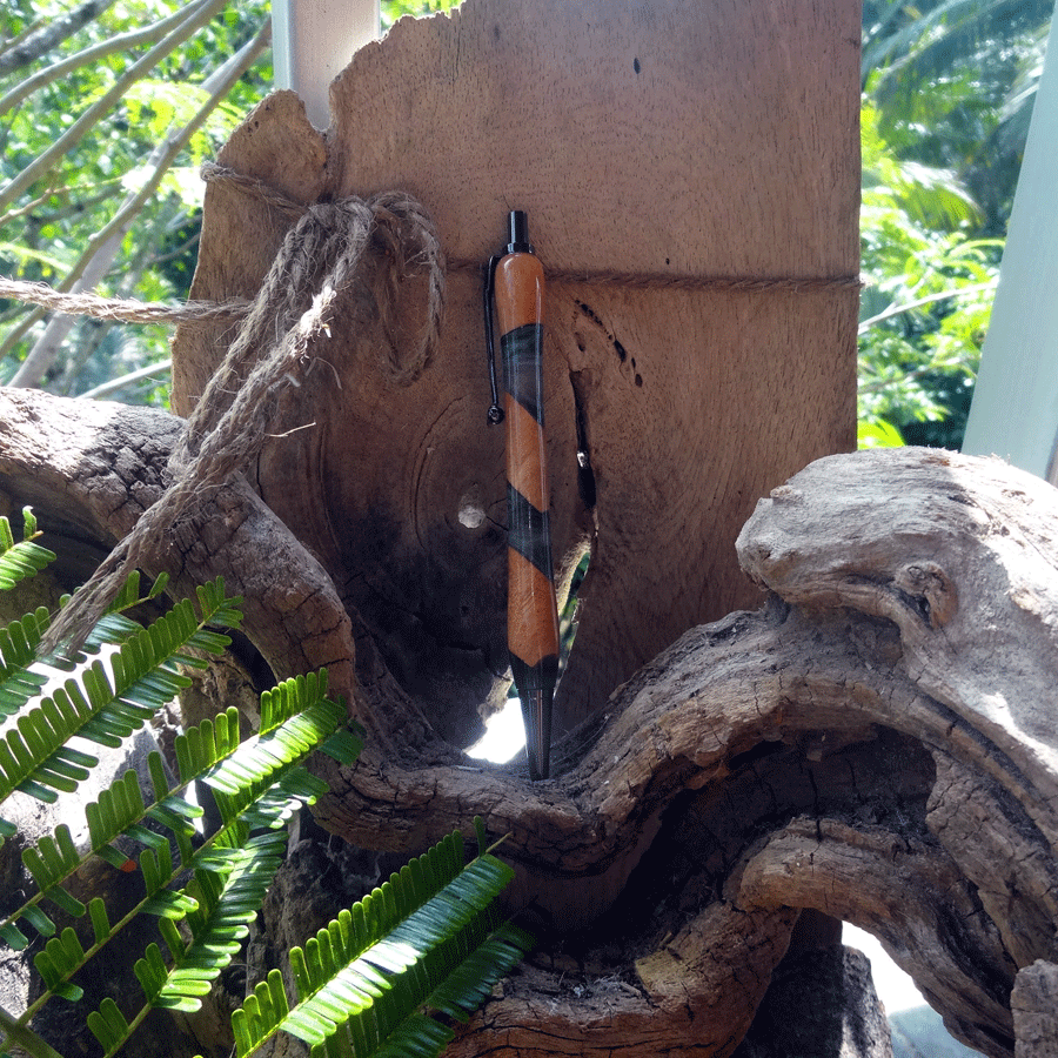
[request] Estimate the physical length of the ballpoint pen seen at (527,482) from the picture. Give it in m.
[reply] Estimated 0.14m.
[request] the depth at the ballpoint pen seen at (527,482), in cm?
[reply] Estimated at 35cm.
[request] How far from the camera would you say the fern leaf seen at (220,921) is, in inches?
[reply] The depth is 11in.
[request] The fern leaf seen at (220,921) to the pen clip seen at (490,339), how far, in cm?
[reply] Approximately 15cm.
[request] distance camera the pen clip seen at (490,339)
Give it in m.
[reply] It's 0.35m away.
